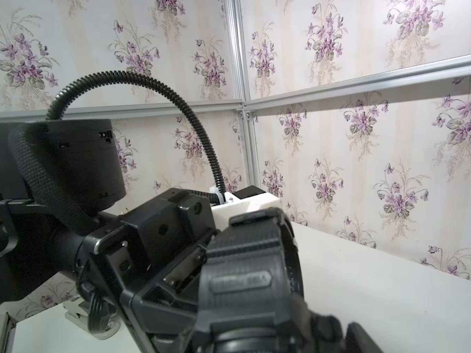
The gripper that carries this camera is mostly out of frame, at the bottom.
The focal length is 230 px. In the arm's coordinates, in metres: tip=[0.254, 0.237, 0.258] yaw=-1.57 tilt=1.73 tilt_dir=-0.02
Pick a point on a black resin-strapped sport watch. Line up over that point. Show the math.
Black resin-strapped sport watch: pixel (254, 313)
Going straight down, the gripper lands: below the image
Error right in the image ≈ -0.002 m
Error up in the image ≈ -0.015 m, after correcting for the viewing angle (in raw pixels, the point is above the landing spot)
Image right, in the arm's axes = (cos(yaw), sin(yaw)) = (cos(-1.57), sin(-1.57)) = (0.001, -1.000)
Image up, in the arm's axes = (-sin(yaw), cos(yaw)) = (1.000, 0.001)
Move = error right × image right + error up × image up = -0.002 × (0.001, -1.000) + (-0.015) × (1.000, 0.001) = (-0.015, 0.002) m
Target = tip + move = (0.254, 0.237) + (-0.015, 0.002) = (0.239, 0.239) m
Length of the move = √((-0.015)² + 0.002²) = 0.015 m
Lined up already (within 0.02 m)? 0.015 < 0.02, so yes
